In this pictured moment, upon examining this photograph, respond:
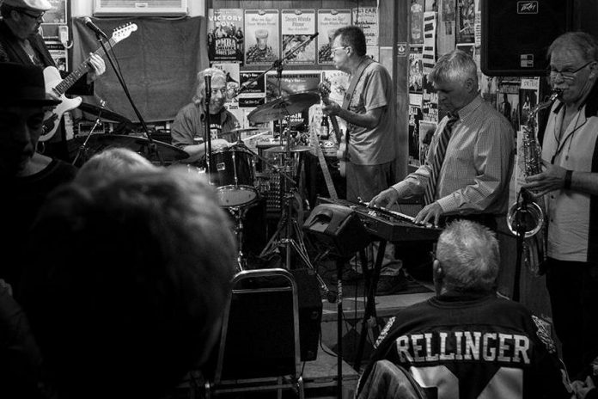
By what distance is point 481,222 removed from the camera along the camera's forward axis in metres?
4.40

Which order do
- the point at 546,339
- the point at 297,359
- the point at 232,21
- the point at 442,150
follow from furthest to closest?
the point at 232,21 → the point at 442,150 → the point at 297,359 → the point at 546,339

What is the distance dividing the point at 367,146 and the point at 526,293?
5.60ft

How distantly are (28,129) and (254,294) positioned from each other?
1.52 metres

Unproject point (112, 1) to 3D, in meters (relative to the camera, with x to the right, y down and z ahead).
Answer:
(-1.79, -1.89, 8.26)

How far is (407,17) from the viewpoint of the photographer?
25.1 feet

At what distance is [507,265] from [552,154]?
186 cm

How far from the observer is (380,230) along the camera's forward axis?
168 inches

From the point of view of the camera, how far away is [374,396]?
7.20ft

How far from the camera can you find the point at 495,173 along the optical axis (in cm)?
430

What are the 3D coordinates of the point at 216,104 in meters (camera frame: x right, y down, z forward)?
(-0.70, -0.80, 7.29)

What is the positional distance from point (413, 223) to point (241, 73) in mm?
4595

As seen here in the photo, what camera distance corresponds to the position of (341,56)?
6.67 meters

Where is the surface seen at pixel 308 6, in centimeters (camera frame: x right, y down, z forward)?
(9, -190, 850)

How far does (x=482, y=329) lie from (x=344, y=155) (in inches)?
171

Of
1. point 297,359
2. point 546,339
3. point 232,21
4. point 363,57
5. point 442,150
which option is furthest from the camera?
point 232,21

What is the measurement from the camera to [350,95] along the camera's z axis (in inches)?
261

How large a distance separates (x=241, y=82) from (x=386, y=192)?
4077 millimetres

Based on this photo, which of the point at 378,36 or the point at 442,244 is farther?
the point at 378,36

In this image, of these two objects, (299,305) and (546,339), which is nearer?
(546,339)

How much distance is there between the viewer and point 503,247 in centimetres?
591

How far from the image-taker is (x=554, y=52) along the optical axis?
3975mm

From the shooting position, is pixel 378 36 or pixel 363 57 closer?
pixel 363 57
